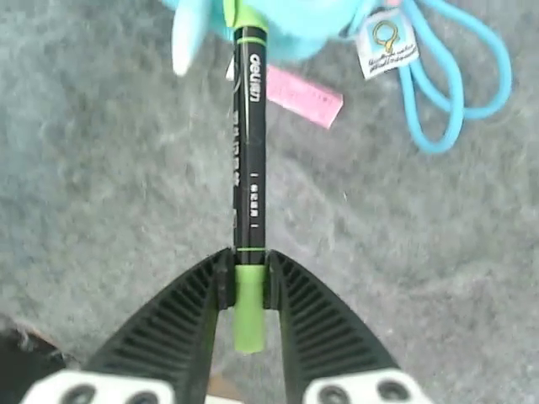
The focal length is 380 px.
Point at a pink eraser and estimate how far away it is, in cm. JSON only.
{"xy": [303, 98], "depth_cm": 20.7}
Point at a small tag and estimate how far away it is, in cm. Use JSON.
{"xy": [388, 44], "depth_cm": 19.5}
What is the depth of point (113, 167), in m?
0.219
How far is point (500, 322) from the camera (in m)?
0.254
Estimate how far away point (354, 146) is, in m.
0.216
